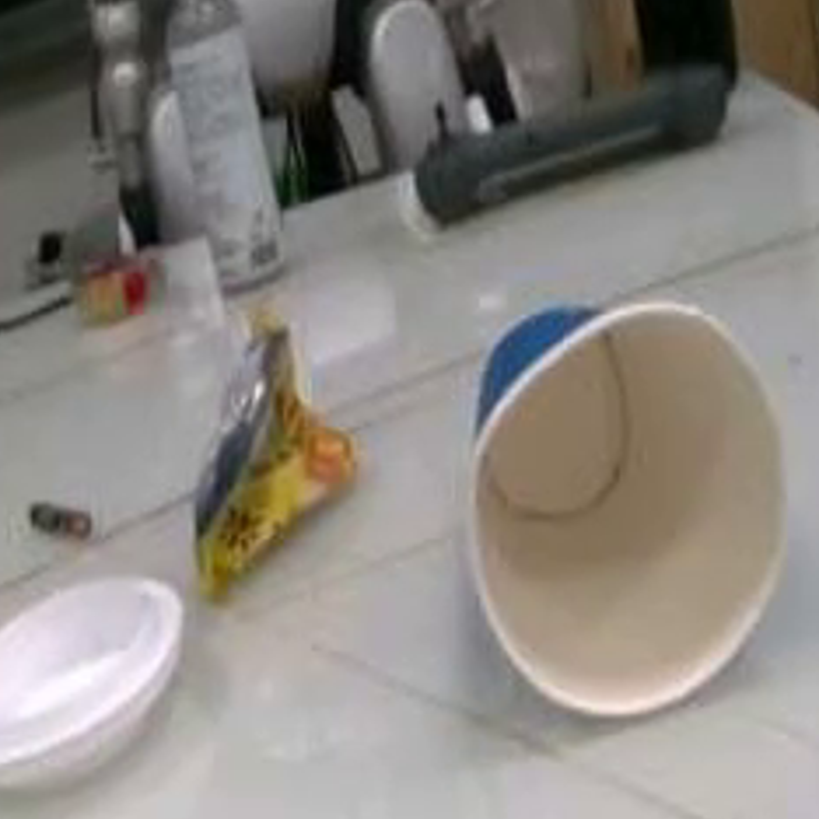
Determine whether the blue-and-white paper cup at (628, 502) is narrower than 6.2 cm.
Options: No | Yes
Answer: No
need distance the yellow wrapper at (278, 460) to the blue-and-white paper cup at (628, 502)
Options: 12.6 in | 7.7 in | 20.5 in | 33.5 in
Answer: 7.7 in
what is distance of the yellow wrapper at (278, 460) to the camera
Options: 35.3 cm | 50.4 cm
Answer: 50.4 cm
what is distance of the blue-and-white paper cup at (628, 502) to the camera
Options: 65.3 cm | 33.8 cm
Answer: 33.8 cm
